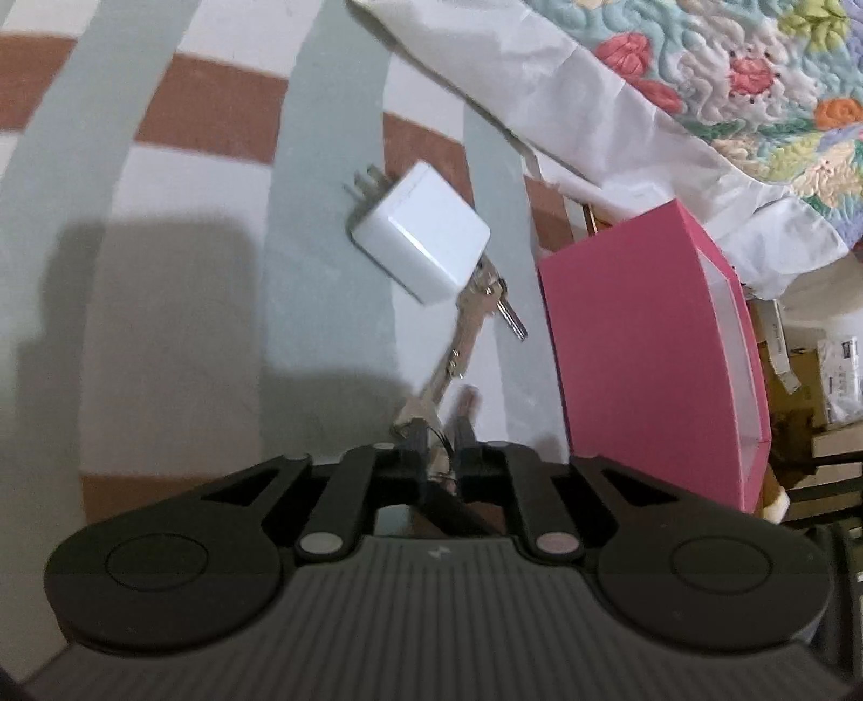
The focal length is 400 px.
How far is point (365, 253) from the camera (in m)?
0.19
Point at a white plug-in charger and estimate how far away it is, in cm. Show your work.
Pixel: (426, 237)
Edges: (383, 195), (471, 276)
Span in pixels = sqrt((471 - 383)**2 + (276 - 195)**2) = 120 px
Real span ~ 5.5 cm
Depth = focal length * real span / span in pixels = 400 * 5.5 / 120 = 18.3 cm
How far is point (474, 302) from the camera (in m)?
0.22
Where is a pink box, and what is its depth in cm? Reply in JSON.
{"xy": [648, 317], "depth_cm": 20.9}
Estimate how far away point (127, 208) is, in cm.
12.1
